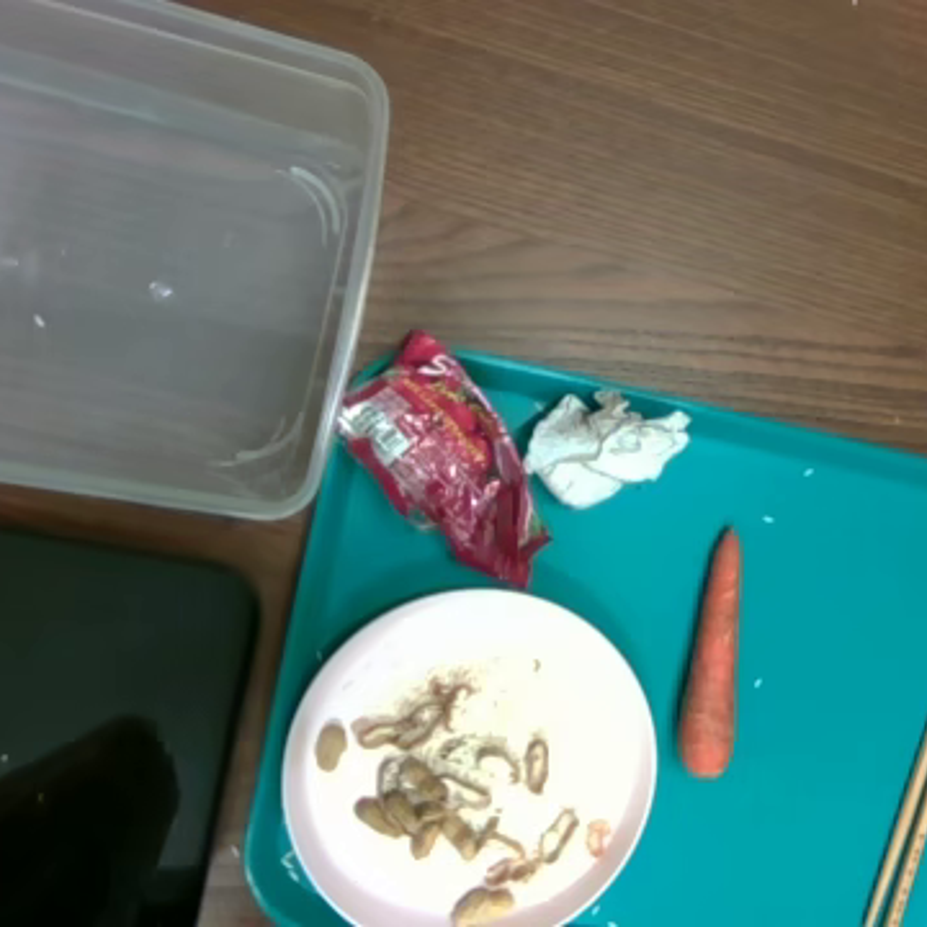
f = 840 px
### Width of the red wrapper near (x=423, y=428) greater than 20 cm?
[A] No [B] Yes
[A] No

